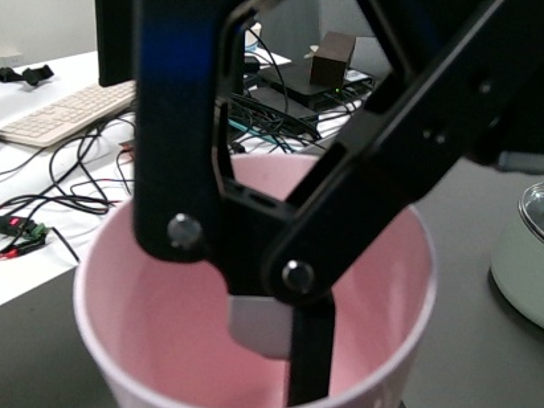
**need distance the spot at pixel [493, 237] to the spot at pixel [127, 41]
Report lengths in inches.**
27.7

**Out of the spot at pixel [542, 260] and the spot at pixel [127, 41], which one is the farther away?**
spot at pixel [127, 41]

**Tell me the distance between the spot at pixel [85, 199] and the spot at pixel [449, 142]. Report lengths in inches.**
33.5

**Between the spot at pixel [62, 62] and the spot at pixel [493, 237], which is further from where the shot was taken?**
spot at pixel [62, 62]

